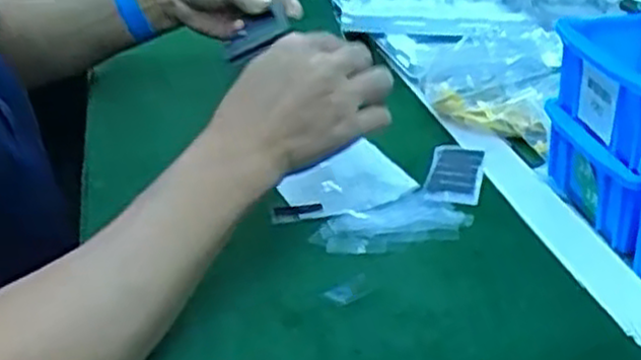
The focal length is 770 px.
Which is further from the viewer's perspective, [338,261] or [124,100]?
[124,100]

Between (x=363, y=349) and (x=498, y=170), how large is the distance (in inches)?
9.63

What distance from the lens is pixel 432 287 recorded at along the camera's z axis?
0.479m

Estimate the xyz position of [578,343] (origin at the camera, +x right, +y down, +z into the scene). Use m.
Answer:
(0.146, 0.092, 0.415)

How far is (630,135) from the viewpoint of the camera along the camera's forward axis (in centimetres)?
47.0

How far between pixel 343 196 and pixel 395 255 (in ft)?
0.266

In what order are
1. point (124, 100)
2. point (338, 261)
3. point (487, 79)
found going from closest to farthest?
1. point (338, 261)
2. point (487, 79)
3. point (124, 100)

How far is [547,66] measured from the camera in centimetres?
64.9

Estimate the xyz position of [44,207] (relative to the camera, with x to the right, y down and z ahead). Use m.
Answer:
(-0.190, 0.020, 0.572)

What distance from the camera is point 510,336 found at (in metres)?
0.427

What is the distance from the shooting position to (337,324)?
1.472 ft

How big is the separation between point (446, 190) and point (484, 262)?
97mm

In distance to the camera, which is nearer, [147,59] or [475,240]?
[475,240]

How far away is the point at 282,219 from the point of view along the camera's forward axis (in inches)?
22.01

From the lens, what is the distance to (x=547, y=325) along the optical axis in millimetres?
430

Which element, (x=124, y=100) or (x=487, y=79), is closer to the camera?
(x=487, y=79)

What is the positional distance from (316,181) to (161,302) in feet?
0.706

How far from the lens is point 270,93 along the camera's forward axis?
47.6 cm

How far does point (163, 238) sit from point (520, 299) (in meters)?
0.212

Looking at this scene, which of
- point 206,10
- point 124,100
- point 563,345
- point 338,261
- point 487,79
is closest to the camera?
point 563,345

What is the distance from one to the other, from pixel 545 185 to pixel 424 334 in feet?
0.680

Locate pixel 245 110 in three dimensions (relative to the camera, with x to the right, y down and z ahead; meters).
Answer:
(-0.043, -0.041, 0.471)

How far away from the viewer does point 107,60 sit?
82.5cm
